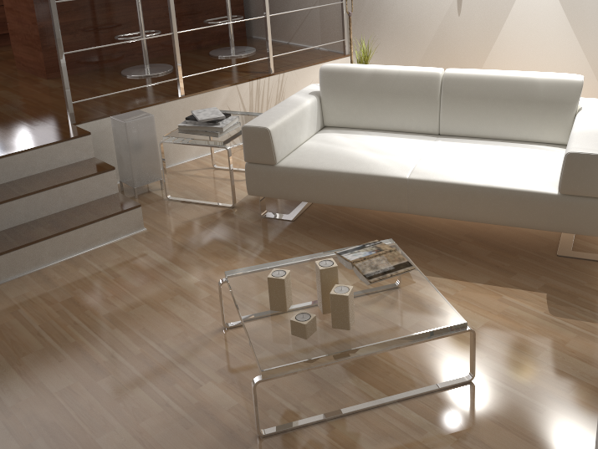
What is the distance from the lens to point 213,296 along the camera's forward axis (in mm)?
3366

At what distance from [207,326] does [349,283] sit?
0.66 meters

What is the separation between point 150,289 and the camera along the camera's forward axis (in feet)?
11.4

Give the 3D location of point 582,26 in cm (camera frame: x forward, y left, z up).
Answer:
(409, -166, 115)

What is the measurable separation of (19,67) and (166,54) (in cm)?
115

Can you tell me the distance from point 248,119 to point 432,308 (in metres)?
2.12

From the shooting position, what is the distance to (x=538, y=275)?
3309mm

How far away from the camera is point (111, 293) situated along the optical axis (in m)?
3.46

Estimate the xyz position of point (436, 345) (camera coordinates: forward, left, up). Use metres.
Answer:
(2.90, -0.53, -0.46)

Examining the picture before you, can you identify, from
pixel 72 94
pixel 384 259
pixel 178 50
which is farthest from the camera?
pixel 72 94

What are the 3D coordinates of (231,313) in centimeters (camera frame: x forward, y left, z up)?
(322, 29, -37)

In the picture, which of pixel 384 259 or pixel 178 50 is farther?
pixel 178 50

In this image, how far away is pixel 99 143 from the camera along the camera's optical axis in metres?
4.55

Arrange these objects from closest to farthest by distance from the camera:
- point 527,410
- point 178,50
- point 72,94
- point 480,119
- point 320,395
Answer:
1. point 527,410
2. point 320,395
3. point 480,119
4. point 178,50
5. point 72,94

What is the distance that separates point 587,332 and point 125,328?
73.8 inches

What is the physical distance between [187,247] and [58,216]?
71 centimetres

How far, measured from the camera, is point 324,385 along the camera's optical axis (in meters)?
2.74

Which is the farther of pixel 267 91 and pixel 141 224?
pixel 267 91

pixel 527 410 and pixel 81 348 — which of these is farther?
pixel 81 348

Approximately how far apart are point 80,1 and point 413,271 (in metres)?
3.80

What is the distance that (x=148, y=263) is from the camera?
3694 mm

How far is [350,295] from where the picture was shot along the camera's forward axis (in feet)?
8.41

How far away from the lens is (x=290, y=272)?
299 cm
